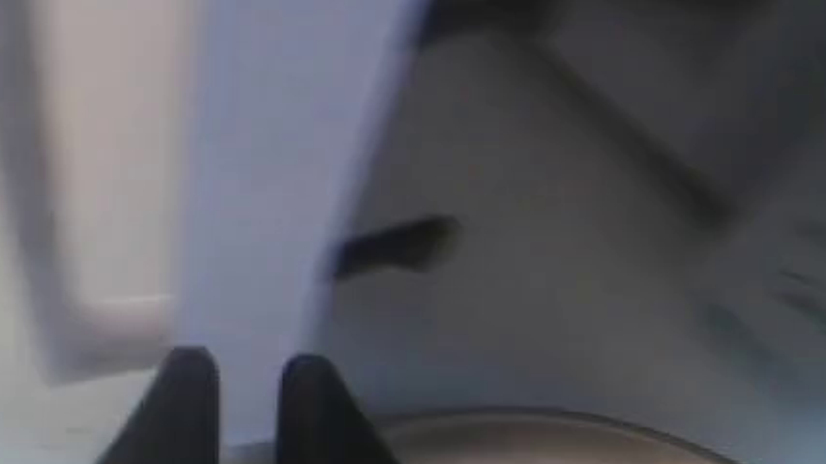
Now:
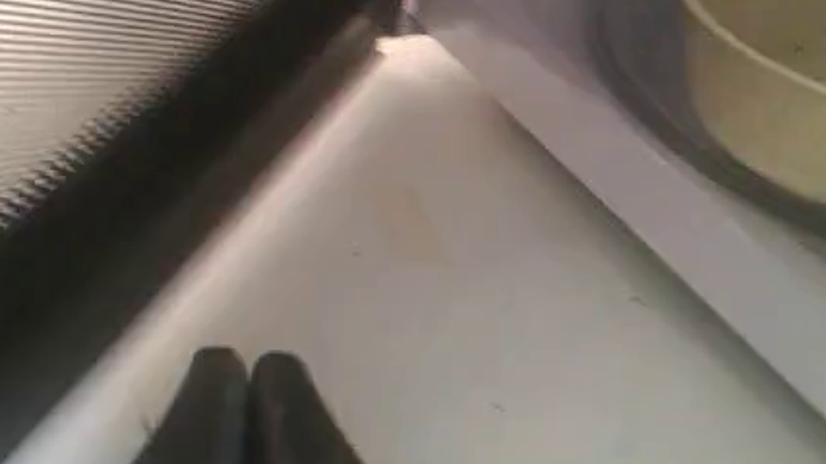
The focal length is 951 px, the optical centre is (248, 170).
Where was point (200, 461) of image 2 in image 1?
on the gripper
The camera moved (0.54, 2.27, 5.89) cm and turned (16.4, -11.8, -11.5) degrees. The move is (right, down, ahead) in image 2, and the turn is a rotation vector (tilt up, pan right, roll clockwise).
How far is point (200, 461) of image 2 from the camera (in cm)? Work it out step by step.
In image 1: it moves with the camera, so can't triangulate
Depth by eye ≈ 8.8 cm
